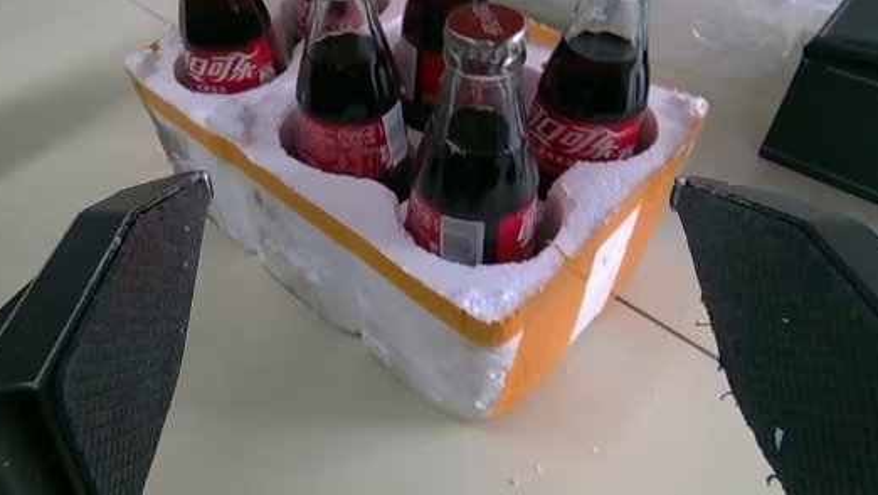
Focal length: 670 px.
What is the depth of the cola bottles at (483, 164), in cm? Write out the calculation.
True size ≈ 9.5 cm
Opposite edges: (465, 263), (512, 11)
Apparent size = √((512 - 465)² + (263 - 11)²) = 256 px
Distance = focal length · true size / apparent size = 670 · 9.5 / 256 = 24.9 cm
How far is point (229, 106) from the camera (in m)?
0.325
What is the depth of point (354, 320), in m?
0.318
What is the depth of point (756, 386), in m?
0.081
